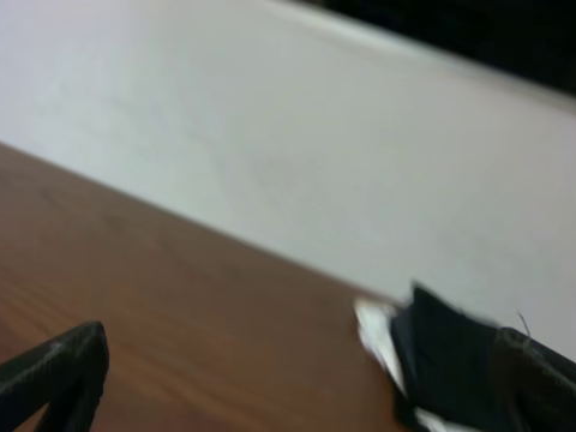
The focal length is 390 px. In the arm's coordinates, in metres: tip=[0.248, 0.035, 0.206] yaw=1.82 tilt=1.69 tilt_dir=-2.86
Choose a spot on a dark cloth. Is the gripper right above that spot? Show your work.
Dark cloth: at (445, 359)
Going straight down, the gripper lands: below the image
Gap right in the image ≈ 0.205 m
Gap up in the image ≈ 0.268 m
Image right, in the arm's axes = (cos(yaw), sin(yaw)) = (cos(1.82), sin(1.82)) = (-0.247, 0.969)
Image up, in the arm's axes = (-sin(yaw), cos(yaw)) = (-0.969, -0.247)
Move = gap right * image right + gap up * image up = 0.205 * (-0.247, 0.969) + 0.268 * (-0.969, -0.247) = (-0.310, 0.132) m
Target = tip + move = (0.248, 0.035) + (-0.310, 0.132) = (-0.062, 0.167) m
Length of the move = sqrt((-0.310)^2 + 0.132^2) = 0.337 m
Lined up (within 0.02 m)? 0.337 >= 0.02, so no
